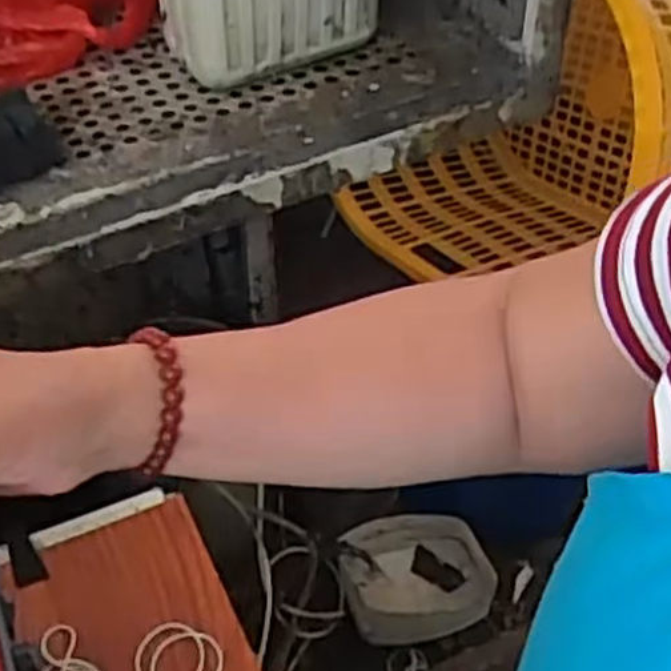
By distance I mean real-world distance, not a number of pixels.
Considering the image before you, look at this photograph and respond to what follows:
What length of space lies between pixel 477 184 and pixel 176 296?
1.581ft

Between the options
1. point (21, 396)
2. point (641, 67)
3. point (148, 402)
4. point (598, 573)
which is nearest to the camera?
point (598, 573)

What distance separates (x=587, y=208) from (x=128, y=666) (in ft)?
3.263

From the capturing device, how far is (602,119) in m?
1.362

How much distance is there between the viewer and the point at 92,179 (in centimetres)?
85.4

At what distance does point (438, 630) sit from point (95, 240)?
78.9 centimetres

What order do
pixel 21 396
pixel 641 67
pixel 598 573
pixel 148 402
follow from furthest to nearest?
pixel 641 67
pixel 148 402
pixel 21 396
pixel 598 573

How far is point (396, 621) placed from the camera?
4.417 feet

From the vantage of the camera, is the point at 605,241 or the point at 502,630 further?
the point at 502,630

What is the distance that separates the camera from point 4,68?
3.155ft

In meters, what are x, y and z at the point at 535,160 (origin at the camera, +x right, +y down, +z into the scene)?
(0.283, -0.250, 1.440)

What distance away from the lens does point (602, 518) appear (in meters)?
0.275

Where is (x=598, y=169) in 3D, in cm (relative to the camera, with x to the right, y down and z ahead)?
(35.7, -22.7, 138.9)

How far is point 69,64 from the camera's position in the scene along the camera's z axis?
0.976 metres

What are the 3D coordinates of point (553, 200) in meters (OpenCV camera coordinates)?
(0.307, -0.193, 1.442)

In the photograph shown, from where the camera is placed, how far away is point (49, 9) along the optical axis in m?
0.967

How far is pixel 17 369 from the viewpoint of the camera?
0.348 metres

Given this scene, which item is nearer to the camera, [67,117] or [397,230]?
[67,117]

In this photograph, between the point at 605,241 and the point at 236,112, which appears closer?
the point at 605,241

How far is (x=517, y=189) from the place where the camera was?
148.1cm

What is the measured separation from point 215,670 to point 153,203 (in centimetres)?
38.4

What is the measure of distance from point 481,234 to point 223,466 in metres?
1.046
